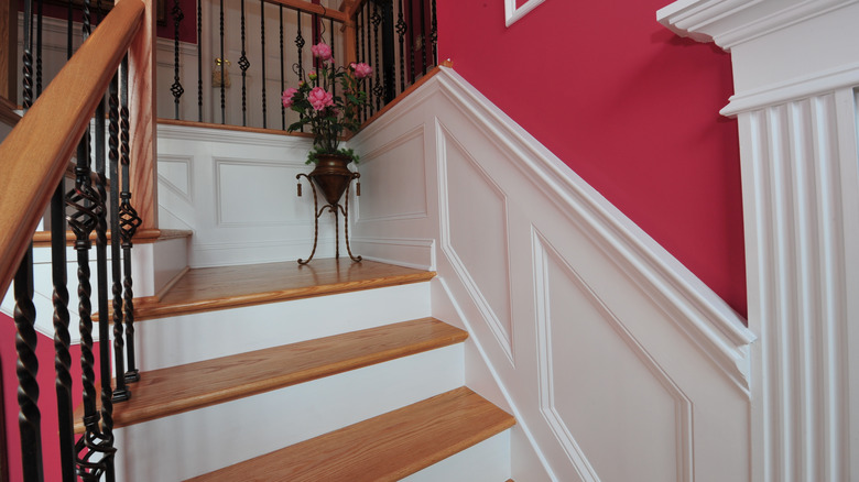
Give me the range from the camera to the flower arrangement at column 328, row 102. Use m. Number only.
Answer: 1.97
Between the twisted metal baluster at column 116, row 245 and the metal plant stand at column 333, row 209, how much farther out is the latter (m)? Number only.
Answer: 1.18
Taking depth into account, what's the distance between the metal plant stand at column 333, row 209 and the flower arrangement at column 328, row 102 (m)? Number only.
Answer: 0.53
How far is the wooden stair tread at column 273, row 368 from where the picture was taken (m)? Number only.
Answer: 1.15
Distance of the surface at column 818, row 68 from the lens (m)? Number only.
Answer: 0.72
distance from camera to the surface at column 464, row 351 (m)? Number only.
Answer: 1.40
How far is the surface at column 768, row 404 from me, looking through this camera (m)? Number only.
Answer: 0.76
